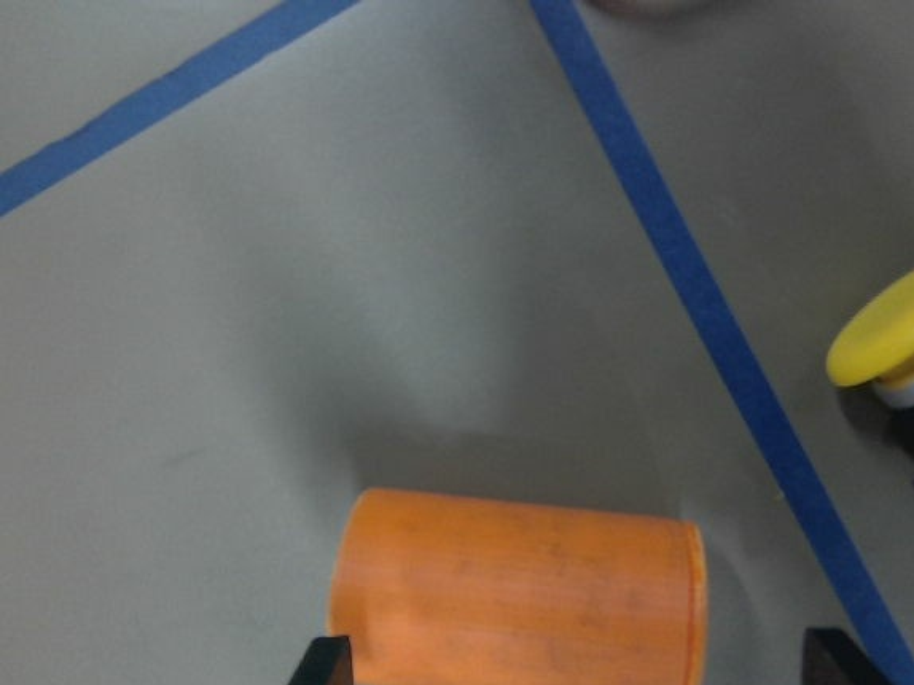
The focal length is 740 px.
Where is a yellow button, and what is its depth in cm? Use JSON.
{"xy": [908, 319], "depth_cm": 15.5}
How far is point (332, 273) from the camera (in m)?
0.197
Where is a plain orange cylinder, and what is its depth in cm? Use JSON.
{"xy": [567, 609], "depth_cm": 15.7}
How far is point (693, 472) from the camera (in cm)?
19.5
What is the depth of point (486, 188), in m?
0.192
